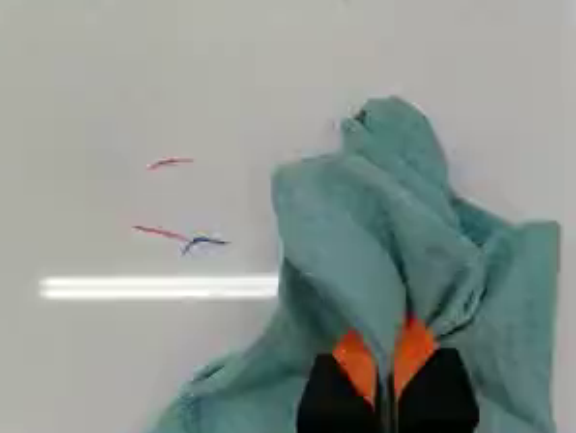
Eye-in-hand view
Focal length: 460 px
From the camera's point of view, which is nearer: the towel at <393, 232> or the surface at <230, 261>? towel at <393, 232>
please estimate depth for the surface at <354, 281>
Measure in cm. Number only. 18.2
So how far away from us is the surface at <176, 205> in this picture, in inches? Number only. 9.5
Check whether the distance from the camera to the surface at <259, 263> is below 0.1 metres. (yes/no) No.
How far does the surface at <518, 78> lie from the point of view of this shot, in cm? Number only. 22.8
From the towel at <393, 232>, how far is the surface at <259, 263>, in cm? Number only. 6.8
